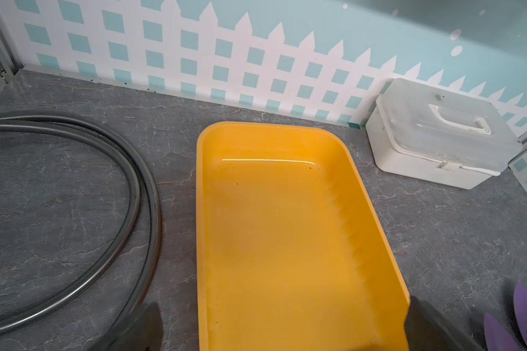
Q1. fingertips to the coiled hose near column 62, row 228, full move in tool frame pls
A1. Left by 264 mm, down by 114 mm, forward by 195 mm

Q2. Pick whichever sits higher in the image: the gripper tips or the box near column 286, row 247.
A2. The box near column 286, row 247

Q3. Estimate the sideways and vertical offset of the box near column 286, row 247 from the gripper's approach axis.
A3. Right by 11 mm, down by 180 mm

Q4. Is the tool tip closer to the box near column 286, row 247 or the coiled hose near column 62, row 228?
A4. The box

